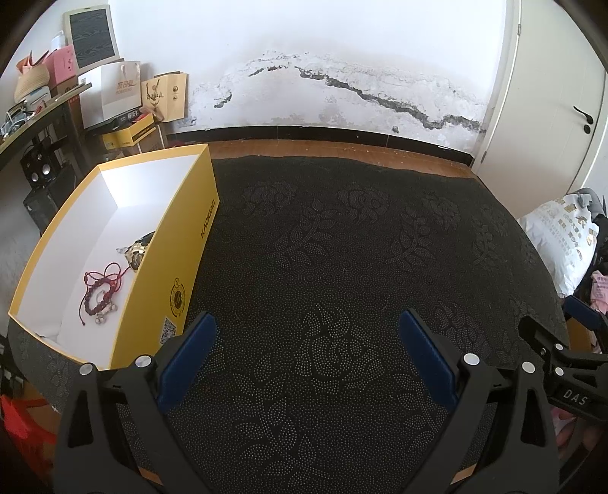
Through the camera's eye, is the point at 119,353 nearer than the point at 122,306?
Yes

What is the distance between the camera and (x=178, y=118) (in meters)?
1.249

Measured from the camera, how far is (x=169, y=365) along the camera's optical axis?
6.6cm

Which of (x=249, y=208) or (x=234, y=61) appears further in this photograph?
(x=234, y=61)

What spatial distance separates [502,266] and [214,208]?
506mm

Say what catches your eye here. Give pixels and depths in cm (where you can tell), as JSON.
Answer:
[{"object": "red beaded bracelet", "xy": [100, 295]}, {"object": "dark patterned cloth", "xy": [342, 266], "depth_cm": 29.8}, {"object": "yellow box", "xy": [172, 243], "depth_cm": 20.8}]

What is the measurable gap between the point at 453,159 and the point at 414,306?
1880mm

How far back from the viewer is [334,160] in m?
0.481

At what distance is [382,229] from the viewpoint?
0.347 metres

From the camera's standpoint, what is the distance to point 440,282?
28.6 cm

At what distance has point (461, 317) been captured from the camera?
0.249m

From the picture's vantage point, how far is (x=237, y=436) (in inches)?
6.26

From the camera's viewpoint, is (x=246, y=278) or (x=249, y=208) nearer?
(x=246, y=278)

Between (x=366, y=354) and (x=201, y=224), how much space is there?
25.6 cm

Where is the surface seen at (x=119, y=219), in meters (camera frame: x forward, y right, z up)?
(0.332, -0.344, 0.050)

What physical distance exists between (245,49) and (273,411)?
5.458 feet

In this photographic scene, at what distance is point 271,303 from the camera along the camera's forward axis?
0.260 metres

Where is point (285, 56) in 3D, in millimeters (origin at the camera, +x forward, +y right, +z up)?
(1090, -122, 1180)
